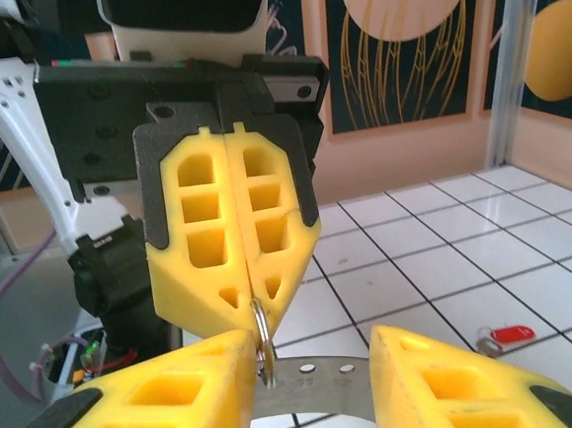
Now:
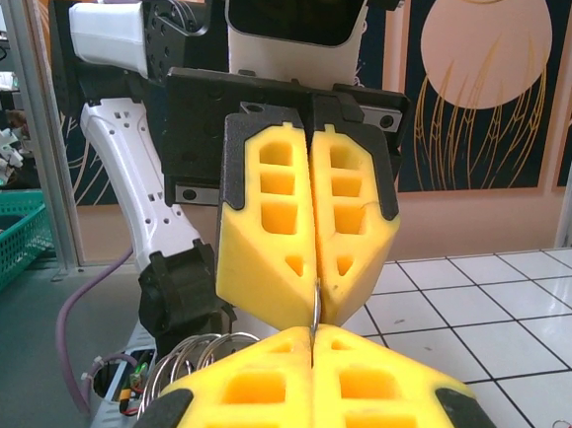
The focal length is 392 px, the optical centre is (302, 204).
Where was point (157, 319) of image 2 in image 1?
[95, 301]
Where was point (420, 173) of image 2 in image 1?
[352, 112]
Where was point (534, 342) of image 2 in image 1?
[465, 261]
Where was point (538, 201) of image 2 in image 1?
[467, 126]
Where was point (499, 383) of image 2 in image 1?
[433, 303]
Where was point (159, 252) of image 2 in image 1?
[86, 236]
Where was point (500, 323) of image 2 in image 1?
[434, 249]
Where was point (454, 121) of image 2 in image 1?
[381, 56]
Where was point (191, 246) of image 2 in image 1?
[120, 223]
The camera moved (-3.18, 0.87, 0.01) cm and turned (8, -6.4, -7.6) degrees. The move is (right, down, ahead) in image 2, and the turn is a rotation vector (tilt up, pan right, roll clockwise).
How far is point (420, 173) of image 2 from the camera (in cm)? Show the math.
Same point in image 1: (352, 112)
Lens distortion: small
With the camera's turn undone = (352, 112) rotated by (-8, 6.4, 7.6) degrees = (404, 177)
Disparity in x = 404 - 420 = -16 px
Pixels from centre = 404 - 302 = 102 px
Depth = (focal length * move right - pixels from centre * move ahead) / disparity = (392 * (-3.18) - 102 * 0.01) / (-16) = (-1246.56 - 1.02) / (-16) = -1247.58 / (-16) = 78.0 cm
